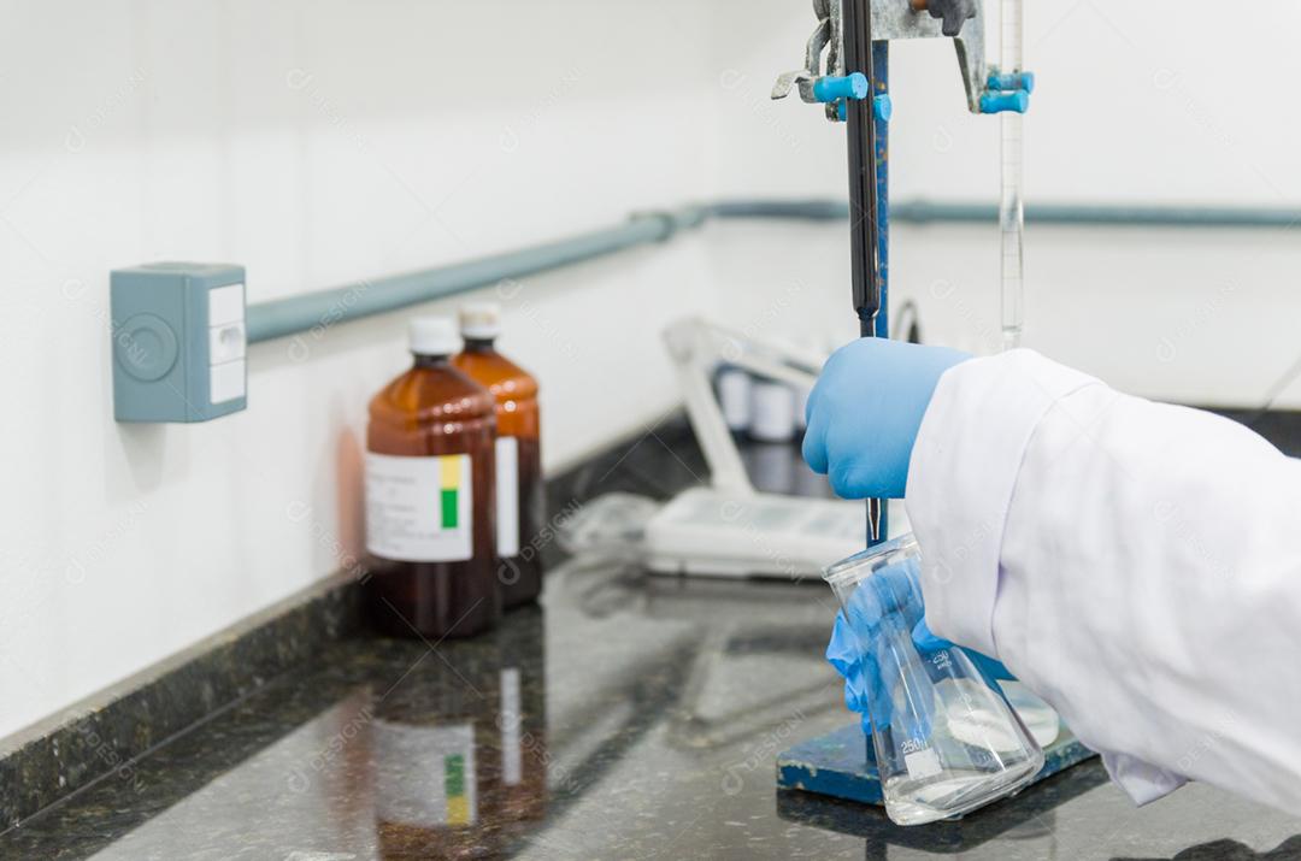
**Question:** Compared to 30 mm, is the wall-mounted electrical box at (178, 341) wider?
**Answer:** yep

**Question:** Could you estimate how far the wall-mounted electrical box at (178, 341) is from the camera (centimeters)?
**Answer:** Around 154.5 cm.

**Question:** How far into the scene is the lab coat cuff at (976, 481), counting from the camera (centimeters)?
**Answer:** Looks like 124.1 cm.

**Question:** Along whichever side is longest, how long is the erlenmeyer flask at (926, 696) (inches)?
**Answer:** Looks like 6.0 in.

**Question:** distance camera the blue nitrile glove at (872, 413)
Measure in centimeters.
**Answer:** Close to 133.5 cm.

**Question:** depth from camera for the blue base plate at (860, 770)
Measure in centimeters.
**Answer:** I'd estimate 148.0 cm.

